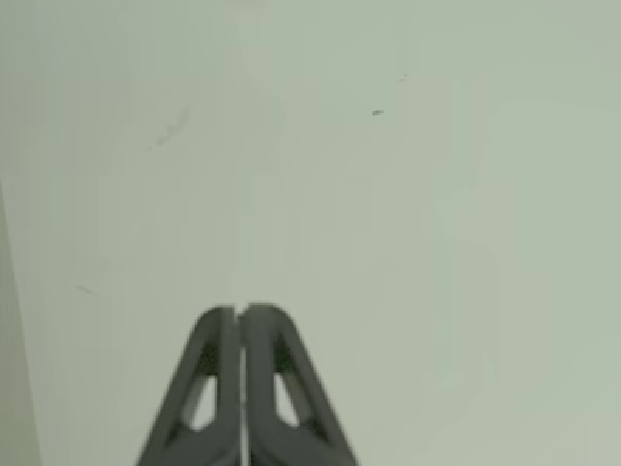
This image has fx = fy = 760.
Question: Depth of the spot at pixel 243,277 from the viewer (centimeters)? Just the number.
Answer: 63.1

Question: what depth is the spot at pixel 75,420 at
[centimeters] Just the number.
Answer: 69.4

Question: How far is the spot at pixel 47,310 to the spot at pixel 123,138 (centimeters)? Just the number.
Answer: 18.0

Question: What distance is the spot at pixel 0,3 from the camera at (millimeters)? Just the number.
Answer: 536

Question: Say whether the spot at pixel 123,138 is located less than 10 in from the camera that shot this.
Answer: No.

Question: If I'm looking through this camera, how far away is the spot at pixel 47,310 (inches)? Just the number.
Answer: 25.9

